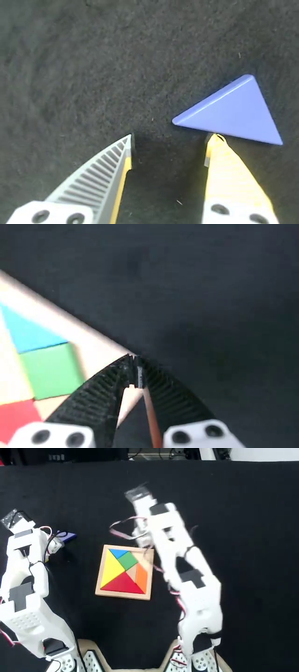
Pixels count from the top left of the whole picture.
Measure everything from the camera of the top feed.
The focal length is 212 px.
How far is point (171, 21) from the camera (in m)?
0.109
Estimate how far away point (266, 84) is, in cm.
12.2
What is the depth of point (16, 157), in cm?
11.8
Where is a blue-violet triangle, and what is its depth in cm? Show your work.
Pixel: (231, 111)
Edges: (227, 134), (238, 78)
Span in pixels = sqrt((238 - 227)**2 + (134 - 78)**2) = 57 px
Physical span ~ 3.2 cm
Distance from the camera = focal length * physical span / span in pixels = 212 * 3.2 / 57 = 11.9 cm
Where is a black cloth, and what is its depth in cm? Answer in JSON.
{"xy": [70, 55], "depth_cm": 10.8}
